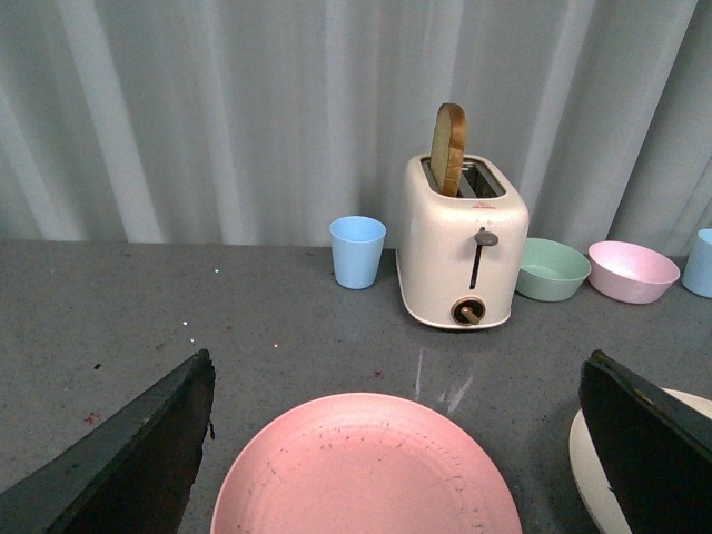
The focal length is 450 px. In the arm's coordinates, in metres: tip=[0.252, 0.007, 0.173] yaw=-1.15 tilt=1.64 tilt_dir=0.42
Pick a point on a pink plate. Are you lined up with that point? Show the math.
Pink plate: at (367, 473)
Where the gripper would land if lowered straight down: below the picture
Error right in the picture ≈ 0.009 m
Error up in the picture ≈ 0.188 m
Picture right, in the arm's axes = (cos(yaw), sin(yaw)) = (cos(-1.15), sin(-1.15)) = (0.408, -0.913)
Picture up, in the arm's axes = (-sin(yaw), cos(yaw)) = (0.913, 0.408)
Move = error right × picture right + error up × picture up = 0.009 × (0.408, -0.913) + 0.188 × (0.913, 0.408) = (0.175, 0.068) m
New position = tip + move = (0.252, 0.007) + (0.175, 0.068) = (0.427, 0.075) m
Distance to move = √(0.175² + 0.068²) = 0.188 m
Lined up (within 0.02 m)? 0.188 ≥ 0.02, so no
